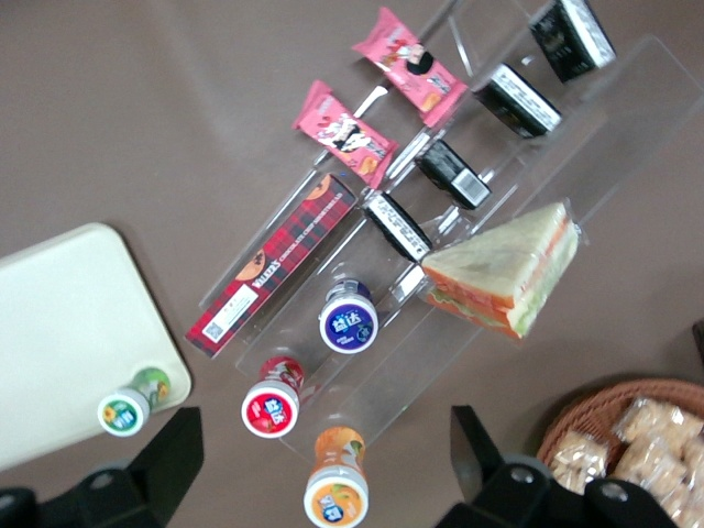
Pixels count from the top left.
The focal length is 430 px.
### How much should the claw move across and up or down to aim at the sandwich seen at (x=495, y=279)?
right 0.113 meters / up 0.021 meters

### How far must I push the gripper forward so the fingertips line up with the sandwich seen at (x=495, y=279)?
0.167 meters

